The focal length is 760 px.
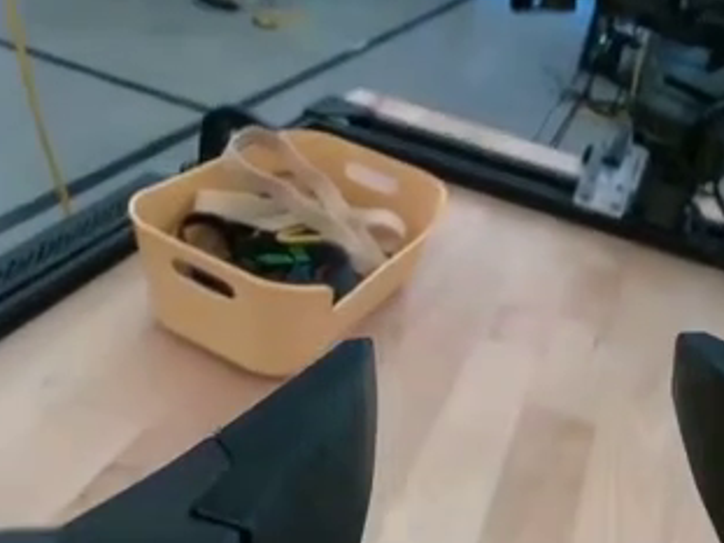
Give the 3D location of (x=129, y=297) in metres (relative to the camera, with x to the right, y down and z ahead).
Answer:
(-0.150, 0.016, 0.514)

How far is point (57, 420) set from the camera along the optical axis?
41.8 cm

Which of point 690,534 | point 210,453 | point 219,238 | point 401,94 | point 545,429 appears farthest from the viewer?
point 401,94

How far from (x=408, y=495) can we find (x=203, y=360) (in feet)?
0.50

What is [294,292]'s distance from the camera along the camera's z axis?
418 millimetres

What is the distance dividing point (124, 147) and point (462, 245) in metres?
2.15

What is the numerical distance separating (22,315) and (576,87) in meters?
3.77

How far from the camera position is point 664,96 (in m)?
0.64

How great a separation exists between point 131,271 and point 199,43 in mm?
3266

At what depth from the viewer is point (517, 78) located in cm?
381.2

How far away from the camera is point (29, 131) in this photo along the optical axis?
2564 millimetres

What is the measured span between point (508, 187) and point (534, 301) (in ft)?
0.59

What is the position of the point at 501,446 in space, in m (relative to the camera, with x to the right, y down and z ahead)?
(0.083, 0.102, 0.442)

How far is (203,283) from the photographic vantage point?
0.45 meters

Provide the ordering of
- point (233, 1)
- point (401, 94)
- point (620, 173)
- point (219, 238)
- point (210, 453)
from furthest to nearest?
point (233, 1)
point (401, 94)
point (620, 173)
point (219, 238)
point (210, 453)

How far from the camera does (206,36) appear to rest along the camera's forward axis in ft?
12.11

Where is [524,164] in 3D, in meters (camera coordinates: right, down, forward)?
(0.169, -0.111, 0.763)

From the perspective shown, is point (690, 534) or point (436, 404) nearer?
point (690, 534)

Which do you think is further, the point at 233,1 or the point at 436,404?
the point at 233,1

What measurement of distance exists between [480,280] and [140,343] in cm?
25.7

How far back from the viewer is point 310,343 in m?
0.46

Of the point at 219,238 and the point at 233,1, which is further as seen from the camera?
the point at 233,1

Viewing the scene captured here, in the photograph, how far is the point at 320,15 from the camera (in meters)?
4.34
